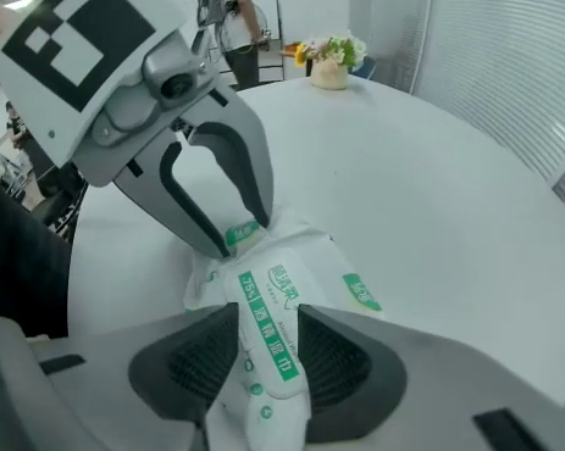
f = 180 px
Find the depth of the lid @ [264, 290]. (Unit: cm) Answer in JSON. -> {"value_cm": 12.9}
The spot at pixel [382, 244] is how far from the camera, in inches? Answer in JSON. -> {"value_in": 7.8}
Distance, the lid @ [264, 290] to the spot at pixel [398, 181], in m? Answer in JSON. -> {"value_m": 0.257}
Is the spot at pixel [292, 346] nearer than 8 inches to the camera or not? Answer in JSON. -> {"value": true}
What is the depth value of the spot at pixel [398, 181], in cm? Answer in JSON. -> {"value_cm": 25.7}
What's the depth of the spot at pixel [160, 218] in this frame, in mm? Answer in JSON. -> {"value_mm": 106}
